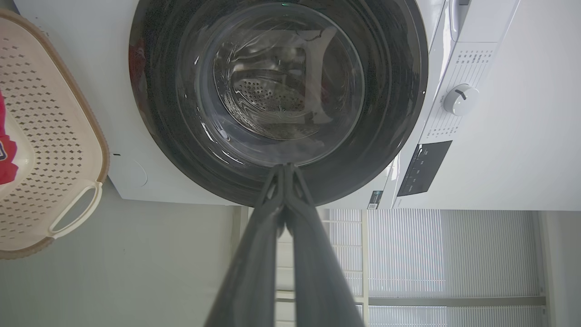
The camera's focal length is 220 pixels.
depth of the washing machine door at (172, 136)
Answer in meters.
roughly 0.421 m
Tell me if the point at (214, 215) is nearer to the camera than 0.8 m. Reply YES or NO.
NO
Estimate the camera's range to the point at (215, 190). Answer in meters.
roughly 0.490 m
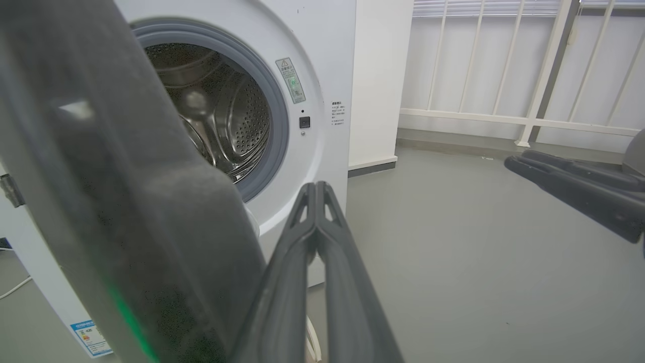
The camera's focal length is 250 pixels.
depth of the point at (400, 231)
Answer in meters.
roughly 0.911 m
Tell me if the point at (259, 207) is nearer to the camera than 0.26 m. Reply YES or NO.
NO
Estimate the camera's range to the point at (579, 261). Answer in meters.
roughly 0.742 m
